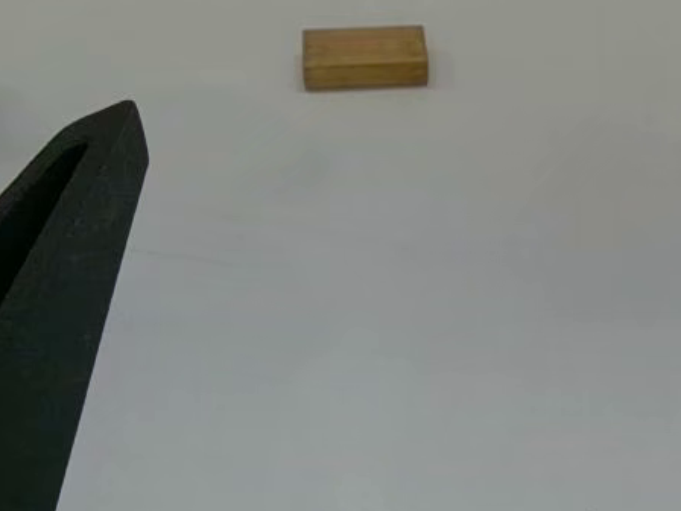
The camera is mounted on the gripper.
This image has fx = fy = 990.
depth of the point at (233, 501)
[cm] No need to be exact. That's 32 centimetres.
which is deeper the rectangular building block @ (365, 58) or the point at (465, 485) That's the rectangular building block @ (365, 58).
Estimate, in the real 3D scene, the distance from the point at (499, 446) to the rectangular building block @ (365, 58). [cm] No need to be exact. Close to 20 centimetres.
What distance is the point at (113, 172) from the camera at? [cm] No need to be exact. About 11 centimetres from the camera.
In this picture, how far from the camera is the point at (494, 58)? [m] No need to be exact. Its depth is about 0.46 metres.
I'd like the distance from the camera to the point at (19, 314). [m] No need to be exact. Its depth is about 0.09 metres.
